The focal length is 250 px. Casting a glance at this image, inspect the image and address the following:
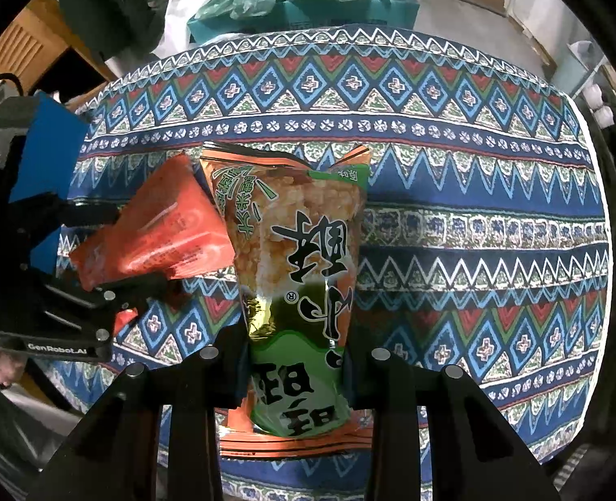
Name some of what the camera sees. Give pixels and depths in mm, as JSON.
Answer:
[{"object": "tablecloth", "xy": [468, 185], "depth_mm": 157}]

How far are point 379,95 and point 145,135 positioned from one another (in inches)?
8.52

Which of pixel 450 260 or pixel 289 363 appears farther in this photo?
pixel 450 260

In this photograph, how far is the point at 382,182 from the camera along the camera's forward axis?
16.6 cm

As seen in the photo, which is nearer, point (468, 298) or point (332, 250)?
point (332, 250)

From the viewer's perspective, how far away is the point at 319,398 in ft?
0.270

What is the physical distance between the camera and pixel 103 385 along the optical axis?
0.478 feet

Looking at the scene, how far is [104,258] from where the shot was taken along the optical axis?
13.6cm

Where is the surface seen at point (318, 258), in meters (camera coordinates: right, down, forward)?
(0.004, 0.003, 0.083)

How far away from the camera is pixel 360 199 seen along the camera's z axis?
92 millimetres

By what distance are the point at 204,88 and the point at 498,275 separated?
0.965 ft

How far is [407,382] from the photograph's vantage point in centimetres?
6.4

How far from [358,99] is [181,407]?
0.705ft

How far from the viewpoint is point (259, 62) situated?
0.574 ft

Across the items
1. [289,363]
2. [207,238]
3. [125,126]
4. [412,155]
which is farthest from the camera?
[125,126]

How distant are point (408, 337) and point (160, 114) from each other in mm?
285

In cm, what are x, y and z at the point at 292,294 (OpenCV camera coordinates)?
(-0.5, 1.5, 8.2)

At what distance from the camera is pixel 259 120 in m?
0.179
